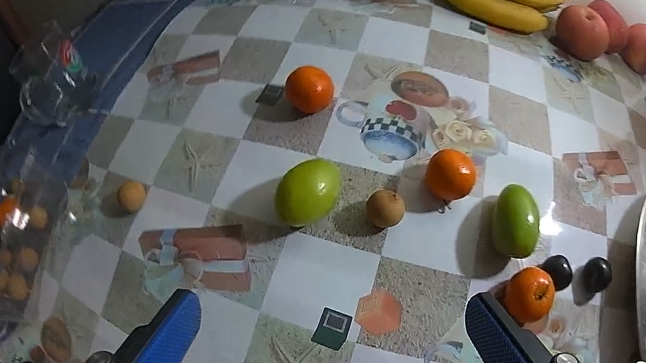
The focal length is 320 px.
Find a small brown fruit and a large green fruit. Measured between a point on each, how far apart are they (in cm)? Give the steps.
Small brown fruit: at (383, 206), depth ≈ 20.2 cm
Large green fruit: at (513, 216), depth ≈ 18.3 cm
Offset in the image plane ≈ 8.5 cm
Depth offset = 20.2 − 18.3 = 1.9 cm
Distance = √(offset in the image plane² + depth offset²) = √(8.5² + 1.9²) = 8.7 cm
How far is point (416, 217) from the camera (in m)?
0.22
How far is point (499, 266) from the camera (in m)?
0.20
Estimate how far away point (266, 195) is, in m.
0.23
